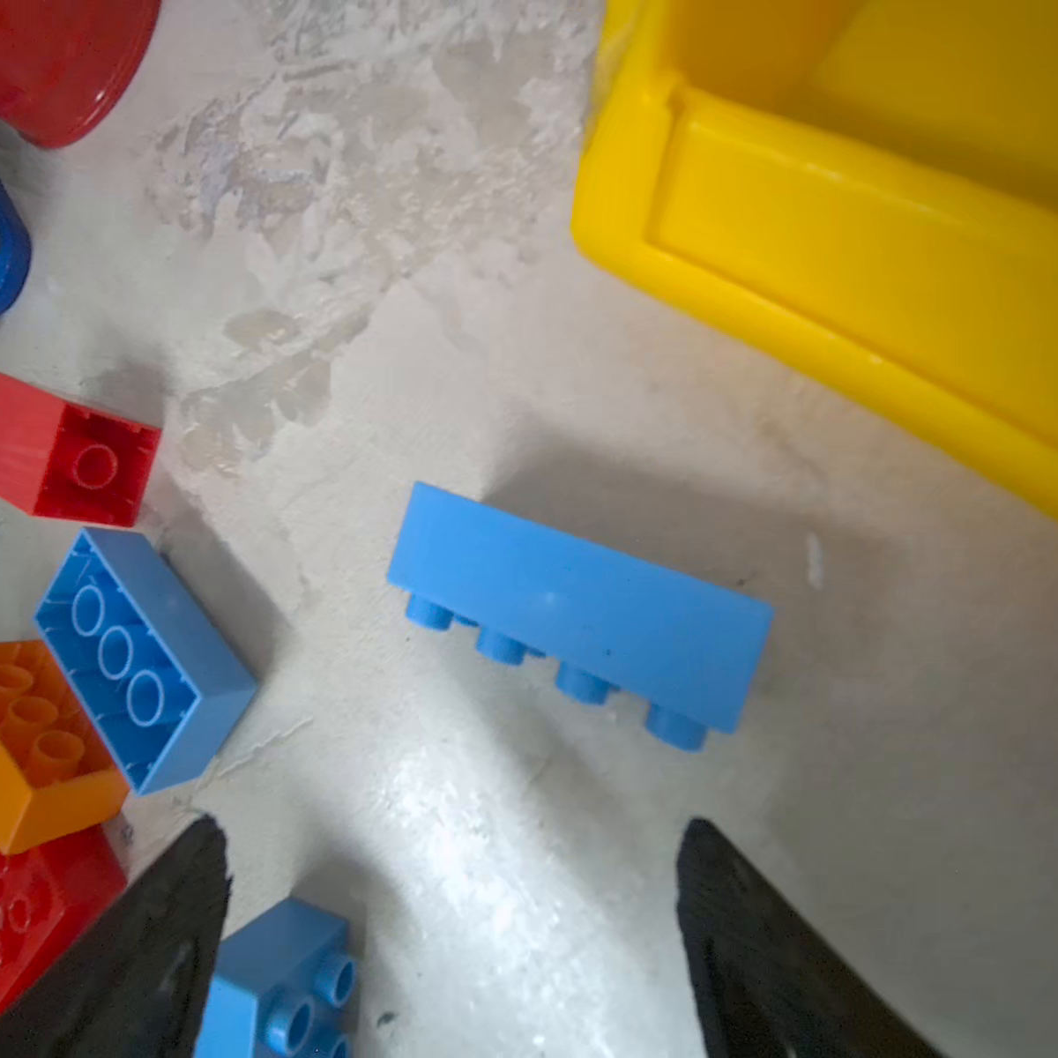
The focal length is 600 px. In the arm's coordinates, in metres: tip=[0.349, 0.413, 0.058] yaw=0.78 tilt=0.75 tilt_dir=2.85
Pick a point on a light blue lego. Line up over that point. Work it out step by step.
Light blue lego: at (281, 986)
Where the gripper would land: (531, 799)
Gap right in the image ≈ -0.049 m
Gap up in the image ≈ -0.035 m
Image right, in the arm's axes = (cos(yaw), sin(yaw)) = (cos(0.78), sin(0.78)) = (0.711, 0.703)
Image up, in the arm's axes = (-sin(yaw), cos(yaw)) = (-0.703, 0.711)
Move = gap right × image right + gap up × image up = -0.049 × (0.711, 0.703) + (-0.035) × (-0.703, 0.711) = (-0.010, -0.059) m
Goal = tip + move = (0.349, 0.413) + (-0.010, -0.059) = (0.339, 0.354) m
Length of the move = √((-0.010)² + (-0.059)²) = 0.060 m
Lined up before the move (within 0.02 m)? 0.060 ≥ 0.02, so no
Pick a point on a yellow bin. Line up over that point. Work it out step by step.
Yellow bin: at (981, 204)
Where the gripper would land: (531, 799)
Gap right in the image ≈ 0.074 m
Gap up in the image ≈ 0.082 m
Image right, in the arm's axes = (cos(yaw), sin(yaw)) = (cos(0.78), sin(0.78)) = (0.711, 0.703)
Image up, in the arm's axes = (-sin(yaw), cos(yaw)) = (-0.703, 0.711)
Move = gap right × image right + gap up × image up = 0.074 × (0.711, 0.703) + 0.082 × (-0.703, 0.711) = (-0.005, 0.110) m
Goal = tip + move = (0.349, 0.413) + (-0.005, 0.110) = (0.344, 0.523) m
Length of the move = √((-0.005)² + 0.110²) = 0.110 m
Lined up before the move (within 0.02 m)? 0.110 ≥ 0.02, so no
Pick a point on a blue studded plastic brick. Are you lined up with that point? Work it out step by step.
Blue studded plastic brick: at (640, 629)
Where the gripper would land: (531, 799)
Gap right in the image ≈ 0.029 m
Gap up in the image ≈ 0.035 m
Image right, in the arm's axes = (cos(yaw), sin(yaw)) = (cos(0.78), sin(0.78)) = (0.711, 0.703)
Image up, in the arm's axes = (-sin(yaw), cos(yaw)) = (-0.703, 0.711)
Move = gap right × image right + gap up × image up = 0.029 × (0.711, 0.703) + 0.035 × (-0.703, 0.711) = (-0.004, 0.045) m
Goal = tip + move = (0.349, 0.413) + (-0.004, 0.045) = (0.345, 0.458) m
Length of the move = √((-0.004)² + 0.045²) = 0.045 m
Lined up (within 0.02 m)? 0.045 ≥ 0.02, so no
